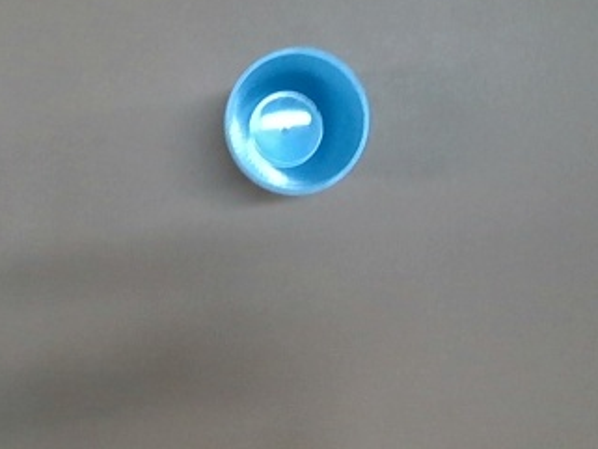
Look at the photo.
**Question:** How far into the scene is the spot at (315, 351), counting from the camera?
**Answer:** 54.0 cm

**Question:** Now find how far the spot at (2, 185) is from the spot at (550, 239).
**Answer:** 40.3 cm

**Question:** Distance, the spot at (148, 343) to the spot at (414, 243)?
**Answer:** 21.1 cm

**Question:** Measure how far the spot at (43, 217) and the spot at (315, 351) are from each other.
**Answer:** 22.4 cm

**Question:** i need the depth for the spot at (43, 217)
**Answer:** 51.4 cm

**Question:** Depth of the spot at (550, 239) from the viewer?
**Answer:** 54.6 cm

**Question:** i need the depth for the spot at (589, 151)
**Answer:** 54.2 cm

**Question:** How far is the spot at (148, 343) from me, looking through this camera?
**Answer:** 52.9 cm

